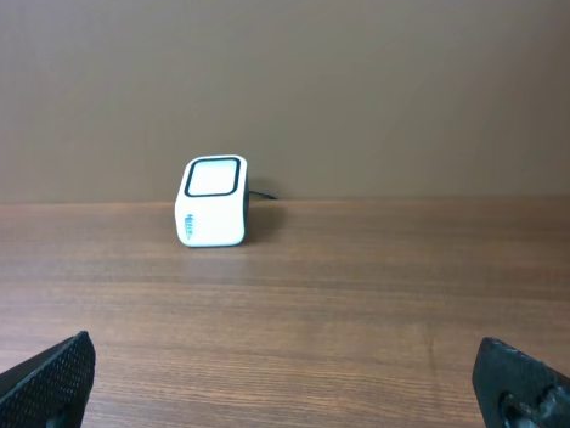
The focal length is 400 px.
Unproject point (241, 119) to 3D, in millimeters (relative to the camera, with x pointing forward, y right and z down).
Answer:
(588, -65, -141)

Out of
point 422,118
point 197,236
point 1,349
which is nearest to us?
point 1,349

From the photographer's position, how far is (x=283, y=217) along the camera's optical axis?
0.581m

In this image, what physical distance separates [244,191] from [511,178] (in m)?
0.389

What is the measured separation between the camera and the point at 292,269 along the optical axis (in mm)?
458

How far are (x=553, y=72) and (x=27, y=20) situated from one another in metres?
0.727

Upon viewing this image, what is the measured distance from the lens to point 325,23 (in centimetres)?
51.2

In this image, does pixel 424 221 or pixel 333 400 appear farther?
pixel 424 221

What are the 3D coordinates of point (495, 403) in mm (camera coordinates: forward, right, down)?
(86, 46, 42)

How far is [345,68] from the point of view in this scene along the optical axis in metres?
0.535

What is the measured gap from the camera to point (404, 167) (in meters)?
0.589

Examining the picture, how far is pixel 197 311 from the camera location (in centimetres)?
40.2

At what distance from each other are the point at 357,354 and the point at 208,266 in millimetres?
216

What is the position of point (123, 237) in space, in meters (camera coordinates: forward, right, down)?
(0.563, -0.231, 0.034)

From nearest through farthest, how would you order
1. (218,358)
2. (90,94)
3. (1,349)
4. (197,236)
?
(218,358), (1,349), (197,236), (90,94)

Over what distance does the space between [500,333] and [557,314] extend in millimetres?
66

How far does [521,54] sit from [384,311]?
38.2 centimetres

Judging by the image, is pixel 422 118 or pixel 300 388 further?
pixel 422 118

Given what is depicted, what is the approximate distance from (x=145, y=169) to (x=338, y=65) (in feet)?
1.144

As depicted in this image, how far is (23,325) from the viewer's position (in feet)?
1.320

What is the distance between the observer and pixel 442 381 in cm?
30.4

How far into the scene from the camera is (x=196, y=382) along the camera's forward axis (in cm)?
32.1

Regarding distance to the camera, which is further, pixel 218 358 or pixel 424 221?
pixel 424 221
